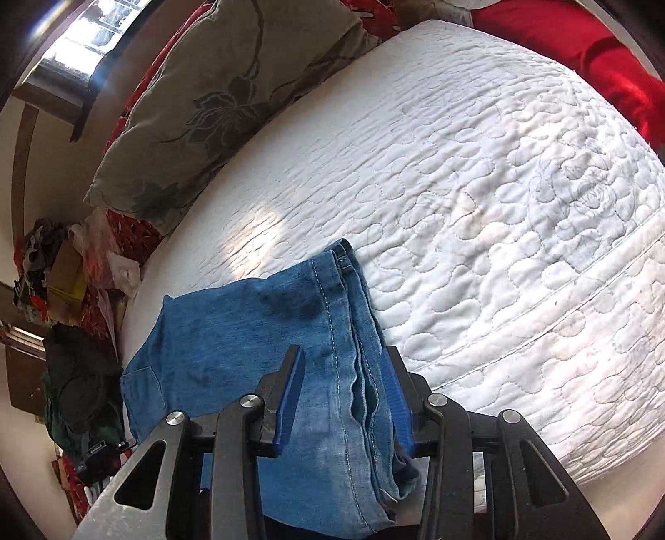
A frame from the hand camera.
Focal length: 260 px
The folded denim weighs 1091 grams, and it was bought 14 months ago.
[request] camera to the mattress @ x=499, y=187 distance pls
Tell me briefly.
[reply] Estimated at 0.137 m.
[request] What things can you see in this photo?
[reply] I can see a bed with a quilted cover, folded denim, a pillow, red fabric, a window, some clutter off to the side and a black gripper.
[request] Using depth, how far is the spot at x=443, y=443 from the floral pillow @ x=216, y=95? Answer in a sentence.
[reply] My estimate is 0.482 m.
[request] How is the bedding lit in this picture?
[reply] Brightly, with a warm patch of light
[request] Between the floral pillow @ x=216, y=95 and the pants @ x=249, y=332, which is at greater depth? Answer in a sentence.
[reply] The floral pillow is the farther one.
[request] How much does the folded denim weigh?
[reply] The folded denim weighs 1091 grams.
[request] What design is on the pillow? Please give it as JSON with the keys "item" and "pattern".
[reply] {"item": "pillow", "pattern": "dark floral"}
